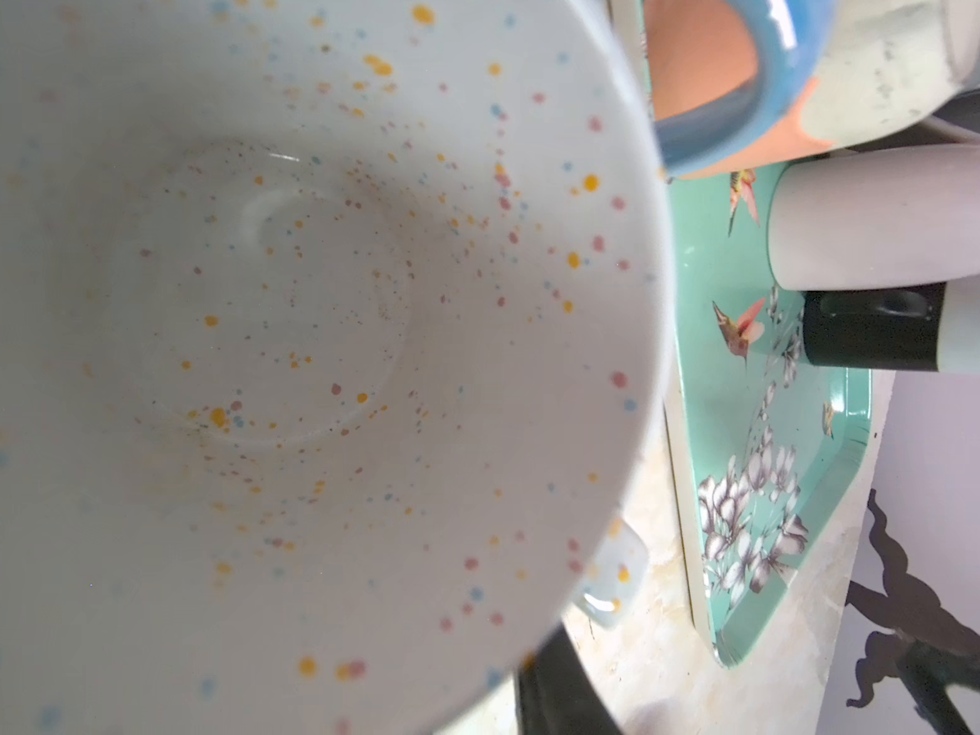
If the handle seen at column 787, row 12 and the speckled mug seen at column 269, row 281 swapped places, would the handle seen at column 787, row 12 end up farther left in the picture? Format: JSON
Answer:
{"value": "yes"}
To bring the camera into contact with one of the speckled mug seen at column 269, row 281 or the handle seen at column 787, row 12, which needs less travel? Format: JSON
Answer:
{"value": "the handle"}
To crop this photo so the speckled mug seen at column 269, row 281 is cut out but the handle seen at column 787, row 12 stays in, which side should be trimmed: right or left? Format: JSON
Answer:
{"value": "left"}
